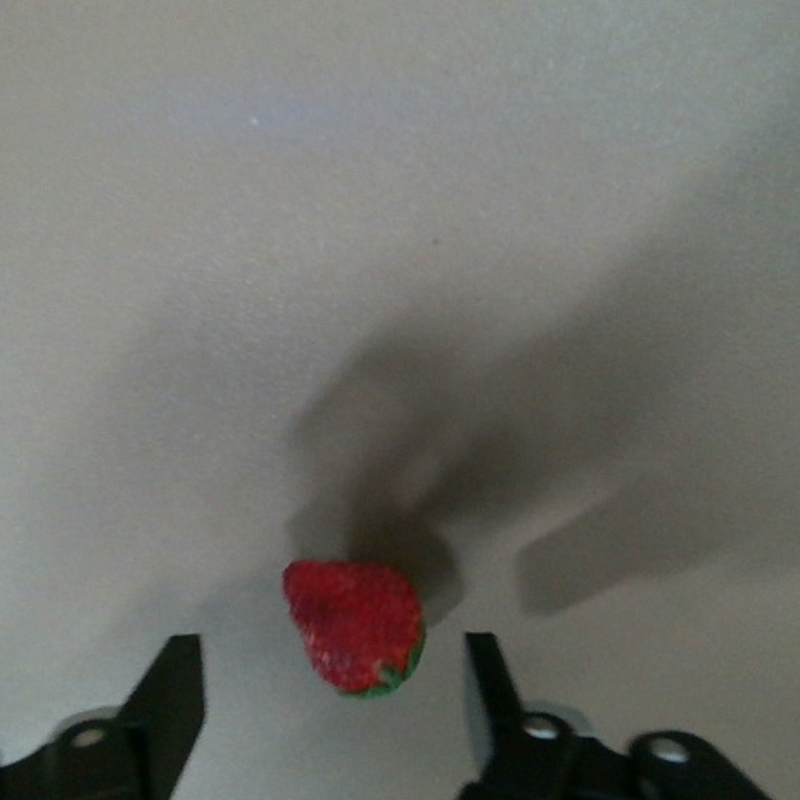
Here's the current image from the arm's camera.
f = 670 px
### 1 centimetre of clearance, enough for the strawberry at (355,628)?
No

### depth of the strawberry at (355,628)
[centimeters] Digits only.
14.8

